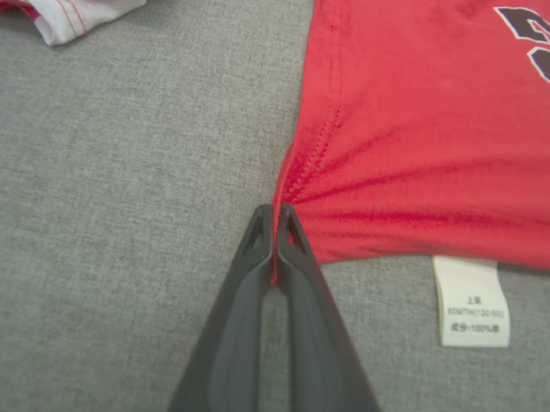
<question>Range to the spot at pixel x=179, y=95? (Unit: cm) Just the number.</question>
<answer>11.6</answer>
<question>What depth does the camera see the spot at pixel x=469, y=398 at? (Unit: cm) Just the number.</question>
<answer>9.1</answer>
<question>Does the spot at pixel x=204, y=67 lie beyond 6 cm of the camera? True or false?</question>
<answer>true</answer>
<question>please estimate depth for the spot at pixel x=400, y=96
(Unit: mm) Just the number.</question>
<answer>136</answer>
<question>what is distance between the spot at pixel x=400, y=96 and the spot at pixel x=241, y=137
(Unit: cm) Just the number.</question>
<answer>8.3</answer>
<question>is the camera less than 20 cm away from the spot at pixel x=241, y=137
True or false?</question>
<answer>true</answer>
